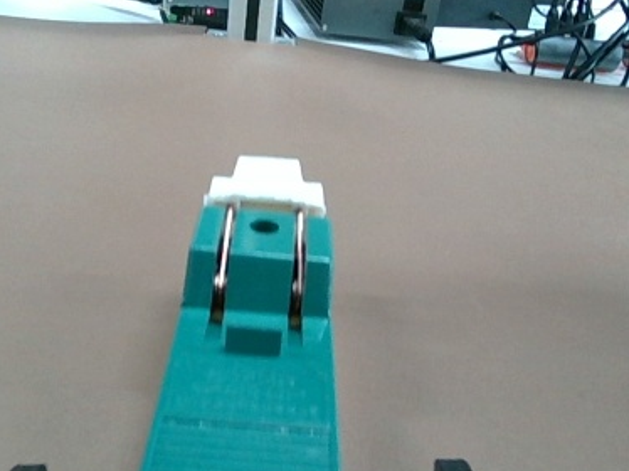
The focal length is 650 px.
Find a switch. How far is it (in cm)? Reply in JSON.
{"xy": [248, 392], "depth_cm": 15.2}
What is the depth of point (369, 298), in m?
0.25
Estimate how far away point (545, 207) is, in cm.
33.8
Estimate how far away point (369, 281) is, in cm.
25.7
